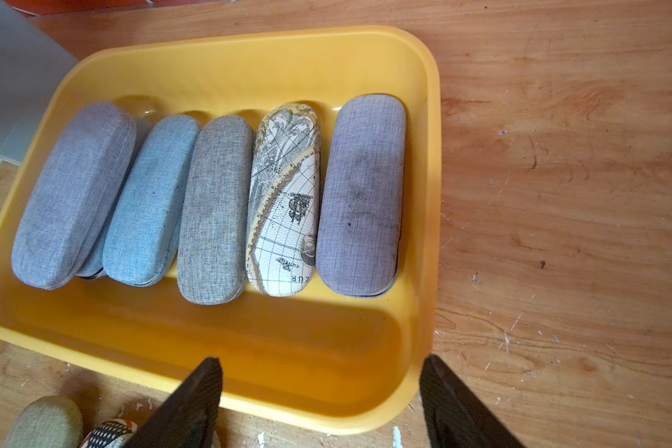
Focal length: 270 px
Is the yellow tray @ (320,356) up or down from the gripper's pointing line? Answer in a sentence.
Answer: Go down.
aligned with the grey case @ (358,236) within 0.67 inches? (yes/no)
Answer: no
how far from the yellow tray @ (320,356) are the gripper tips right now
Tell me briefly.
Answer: 5.1 inches in a straight line.
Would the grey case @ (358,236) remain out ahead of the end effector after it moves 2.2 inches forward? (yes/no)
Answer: yes
